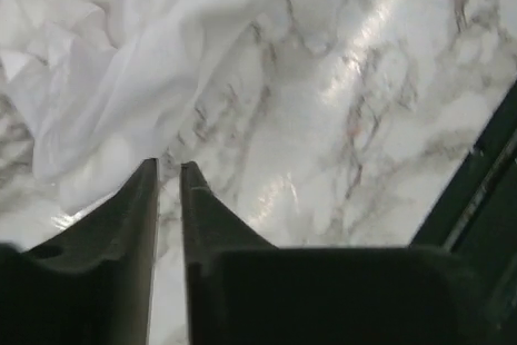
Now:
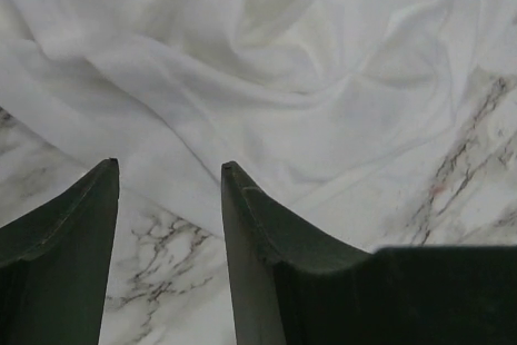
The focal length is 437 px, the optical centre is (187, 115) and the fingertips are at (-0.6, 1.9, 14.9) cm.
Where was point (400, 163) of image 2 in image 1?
[314, 117]
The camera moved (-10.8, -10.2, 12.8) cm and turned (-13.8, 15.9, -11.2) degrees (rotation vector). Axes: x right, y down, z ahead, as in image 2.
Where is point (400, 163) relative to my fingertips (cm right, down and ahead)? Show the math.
Match in image 1: (314, 117)
Lens distortion: small
Corrected for the turn = (314, 117) rotated by (13.8, -15.9, 11.2) degrees = (198, 25)
Parallax in x = 198 - 400 = -202 px
Pixels from centre = 198 - 187 = 11 px
Depth = (focal length * move right - pixels from centre * move ahead) / parallax = (437 * (-10.8) - 11 * 12.8) / (-202) = (-4719.6 - 140.8) / (-202) = -4860.4 / (-202) = 24.1 cm
Right of the camera: about 11.9 cm
Down from the camera: about 2.6 cm
Offset = (right, down, depth) - fingertips = (11.9, 2.6, 24.1) - (-0.6, 1.9, 14.9) = (12.5, 0.7, 9.2) cm
Would closing now pinch that exact spot? no
